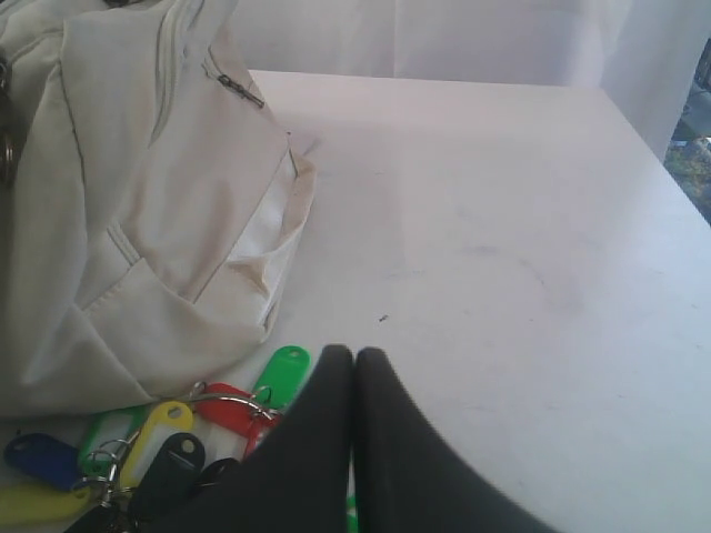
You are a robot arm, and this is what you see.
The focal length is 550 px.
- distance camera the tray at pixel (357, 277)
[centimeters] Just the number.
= Not in this picture.
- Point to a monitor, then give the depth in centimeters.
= No monitor visible.
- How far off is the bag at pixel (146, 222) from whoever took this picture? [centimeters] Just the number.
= 29.6
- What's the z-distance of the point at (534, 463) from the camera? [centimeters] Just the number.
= 27.9
